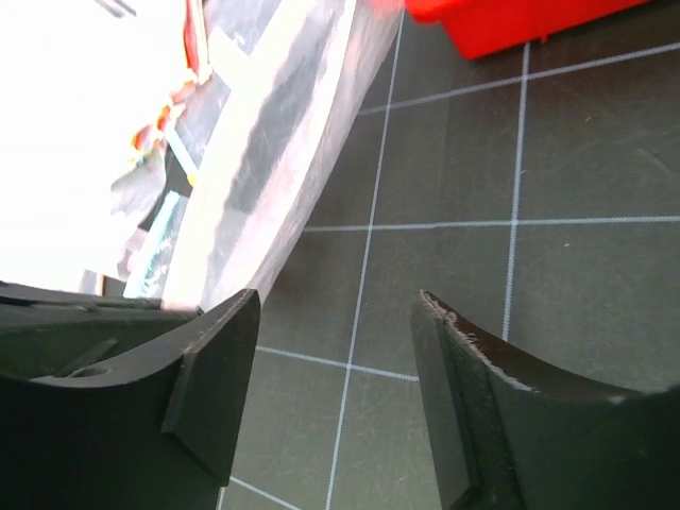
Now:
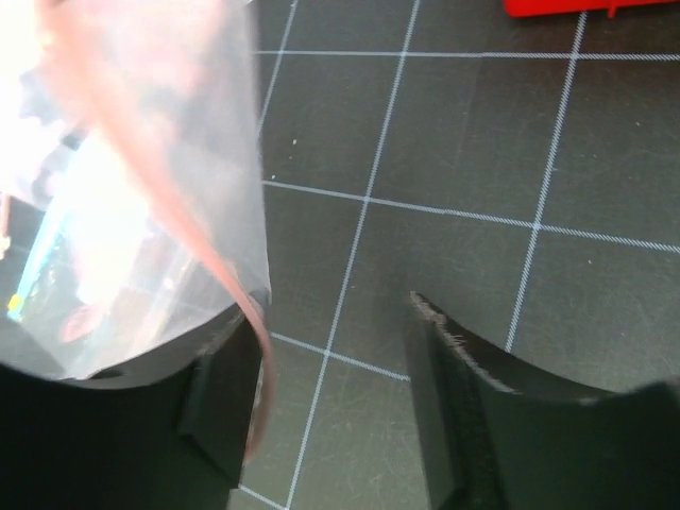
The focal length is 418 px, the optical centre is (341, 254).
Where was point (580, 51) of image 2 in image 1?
[529, 73]
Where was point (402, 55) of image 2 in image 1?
[387, 108]
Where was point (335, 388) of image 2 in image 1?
[358, 397]
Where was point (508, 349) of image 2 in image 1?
[505, 337]
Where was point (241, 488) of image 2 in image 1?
[285, 504]
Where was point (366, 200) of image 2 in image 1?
[369, 228]
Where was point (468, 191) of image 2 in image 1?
[452, 205]
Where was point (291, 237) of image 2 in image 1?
[313, 270]
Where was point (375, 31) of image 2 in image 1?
[365, 94]
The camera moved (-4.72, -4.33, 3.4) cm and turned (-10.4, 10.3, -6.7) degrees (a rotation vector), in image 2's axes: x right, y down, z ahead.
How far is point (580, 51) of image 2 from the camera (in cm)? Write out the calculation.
In image 1: (529, 73)
Lens distortion: small
Without the rotation = (529, 73) rotated by (10.4, -10.3, 6.7) degrees = (482, 12)
Shift in x = 482 − 580 = -98 px
Pixels from centre = 482 − 341 = 141 px
Depth = (focal length × move right − pixels from centre × move ahead) ÷ shift = (418 × (-4.72) − 141 × 3.4) ÷ (-98) = (-1972.96 − 479.4) ÷ (-98) = -2452.36 ÷ (-98) = 25.0 cm
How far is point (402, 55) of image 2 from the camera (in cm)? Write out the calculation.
In image 1: (387, 108)
Lens distortion: small
Without the rotation = (387, 108) rotated by (10.4, -10.3, 6.7) degrees = (335, 20)
Shift in x = 335 − 402 = -67 px
Pixels from centre = 335 − 341 = -6 px
Depth = (focal length × move right − pixels from centre × move ahead) ÷ shift = (418 × (-4.72) − (-6) × 3.4) ÷ (-67) = (-1972.96 − (-20.4)) ÷ (-67) = -1952.56 ÷ (-67) = 29.1 cm
